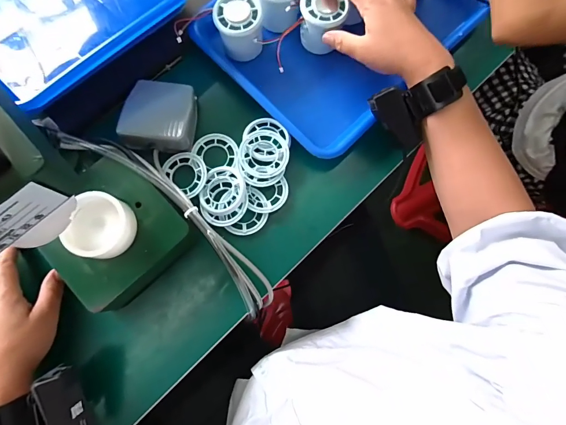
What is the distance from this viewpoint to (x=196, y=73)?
0.45 meters

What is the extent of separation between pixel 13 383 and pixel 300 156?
14.64 inches

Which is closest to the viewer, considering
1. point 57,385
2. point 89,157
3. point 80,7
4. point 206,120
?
point 57,385

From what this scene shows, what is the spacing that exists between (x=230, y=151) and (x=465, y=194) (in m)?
0.27

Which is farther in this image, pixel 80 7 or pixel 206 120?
pixel 80 7

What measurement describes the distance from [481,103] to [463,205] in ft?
1.48

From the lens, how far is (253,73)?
0.44 m

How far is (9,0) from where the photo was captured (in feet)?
1.63

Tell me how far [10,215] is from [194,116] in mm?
279

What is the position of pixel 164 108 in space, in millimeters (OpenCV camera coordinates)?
(-138, -120, 395)

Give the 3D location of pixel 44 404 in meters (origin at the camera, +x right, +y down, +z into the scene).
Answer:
(-0.206, 0.166, 0.294)

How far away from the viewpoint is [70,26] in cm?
56.4

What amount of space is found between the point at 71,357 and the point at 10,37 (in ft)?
1.57

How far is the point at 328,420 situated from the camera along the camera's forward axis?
0.894 ft

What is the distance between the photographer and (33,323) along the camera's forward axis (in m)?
0.33

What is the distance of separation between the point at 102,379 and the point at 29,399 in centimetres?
7.9

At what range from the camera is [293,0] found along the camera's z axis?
15.70 inches

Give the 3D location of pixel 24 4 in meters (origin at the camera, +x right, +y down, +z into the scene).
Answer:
(-0.390, -0.312, 0.512)

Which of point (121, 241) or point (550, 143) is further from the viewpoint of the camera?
point (550, 143)

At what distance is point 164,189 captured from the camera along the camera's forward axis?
35.3cm

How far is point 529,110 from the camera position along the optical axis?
61.3 centimetres

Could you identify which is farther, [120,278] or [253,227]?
[253,227]

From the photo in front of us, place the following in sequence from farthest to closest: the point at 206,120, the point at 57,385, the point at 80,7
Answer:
the point at 80,7, the point at 206,120, the point at 57,385
